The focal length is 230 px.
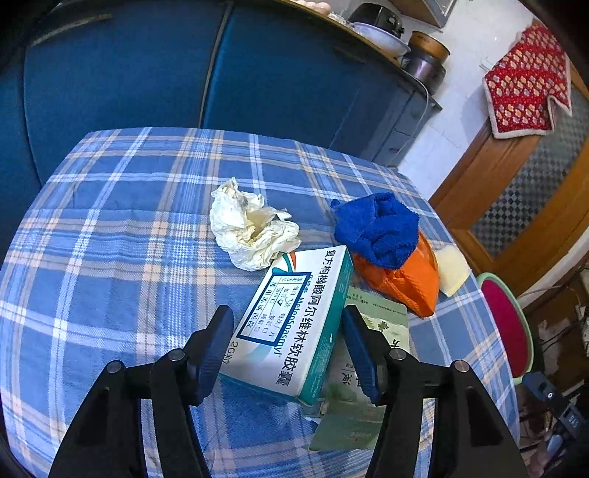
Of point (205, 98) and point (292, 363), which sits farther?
point (205, 98)

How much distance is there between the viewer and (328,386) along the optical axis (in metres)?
0.099

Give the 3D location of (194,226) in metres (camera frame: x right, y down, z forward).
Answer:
(-0.072, -0.019, 0.163)

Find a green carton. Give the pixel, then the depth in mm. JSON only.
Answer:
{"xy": [351, 411], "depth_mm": 91}

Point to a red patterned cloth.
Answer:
(526, 81)

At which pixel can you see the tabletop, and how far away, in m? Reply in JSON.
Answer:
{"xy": [110, 257], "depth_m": 0.123}

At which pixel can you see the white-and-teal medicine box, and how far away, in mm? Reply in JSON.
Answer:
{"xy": [295, 324], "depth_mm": 103}

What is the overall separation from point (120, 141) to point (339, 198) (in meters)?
0.286

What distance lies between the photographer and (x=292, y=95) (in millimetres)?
473

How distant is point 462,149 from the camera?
91.0 cm

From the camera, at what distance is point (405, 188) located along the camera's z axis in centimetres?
34.9

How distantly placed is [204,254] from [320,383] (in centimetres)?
11.3

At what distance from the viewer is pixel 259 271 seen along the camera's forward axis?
15.8 centimetres

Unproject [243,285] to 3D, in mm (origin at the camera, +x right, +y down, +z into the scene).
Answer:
(-31, 22, 148)

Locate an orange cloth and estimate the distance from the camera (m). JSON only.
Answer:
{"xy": [405, 283], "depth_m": 0.168}

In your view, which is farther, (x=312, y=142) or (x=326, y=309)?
(x=312, y=142)

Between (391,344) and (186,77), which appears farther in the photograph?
(186,77)

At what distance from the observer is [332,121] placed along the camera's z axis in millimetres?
631

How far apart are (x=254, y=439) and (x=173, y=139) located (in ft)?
0.996

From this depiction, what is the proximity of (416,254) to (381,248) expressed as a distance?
0.061 metres

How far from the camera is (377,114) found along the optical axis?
2.360 feet

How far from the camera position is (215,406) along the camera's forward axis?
0.316ft
